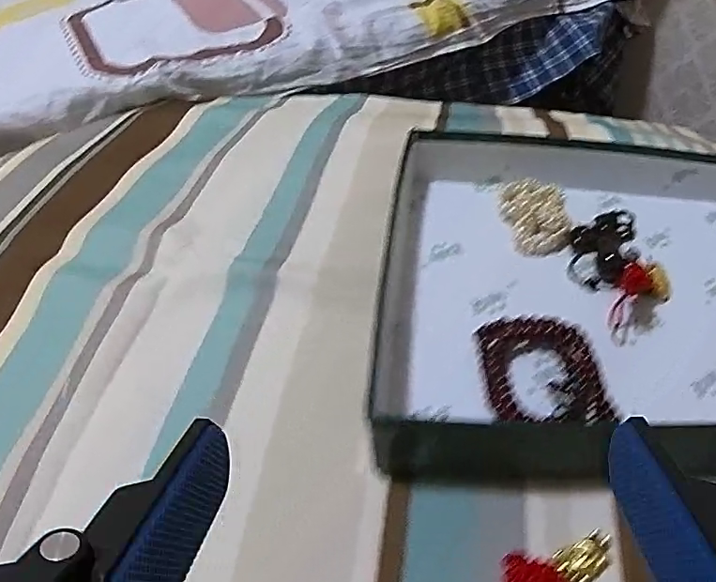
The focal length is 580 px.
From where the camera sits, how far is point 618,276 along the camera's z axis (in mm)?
266

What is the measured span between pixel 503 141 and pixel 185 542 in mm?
295

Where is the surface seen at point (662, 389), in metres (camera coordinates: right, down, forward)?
(0.128, 0.043, 0.219)

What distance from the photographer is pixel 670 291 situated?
0.264 metres

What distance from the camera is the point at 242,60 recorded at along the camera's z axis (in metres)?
0.579

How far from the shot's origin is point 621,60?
970 mm

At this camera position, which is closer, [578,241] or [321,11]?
[578,241]

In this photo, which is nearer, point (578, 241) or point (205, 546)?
point (205, 546)

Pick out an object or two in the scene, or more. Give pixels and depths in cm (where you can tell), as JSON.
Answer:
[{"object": "striped cloth", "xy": [92, 329], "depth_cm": 26.3}, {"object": "patterned quilt", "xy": [159, 38], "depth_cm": 57.2}, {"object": "dark red bead bracelet", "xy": [537, 372]}, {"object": "red-and-gold earring", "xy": [552, 570], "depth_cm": 16.1}, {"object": "shallow dark-rimmed box", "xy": [496, 437], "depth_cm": 17.8}]

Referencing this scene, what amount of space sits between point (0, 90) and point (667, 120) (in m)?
1.072

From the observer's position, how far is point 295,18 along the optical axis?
64.3cm

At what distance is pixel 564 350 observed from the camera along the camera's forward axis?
23.1 centimetres

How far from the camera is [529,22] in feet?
2.587

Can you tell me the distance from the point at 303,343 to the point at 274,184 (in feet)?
0.453

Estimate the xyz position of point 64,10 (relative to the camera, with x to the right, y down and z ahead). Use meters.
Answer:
(-0.398, -0.361, 0.628)

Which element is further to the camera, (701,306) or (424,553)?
(701,306)

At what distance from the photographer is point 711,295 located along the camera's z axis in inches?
10.25

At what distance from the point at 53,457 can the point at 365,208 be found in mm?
212
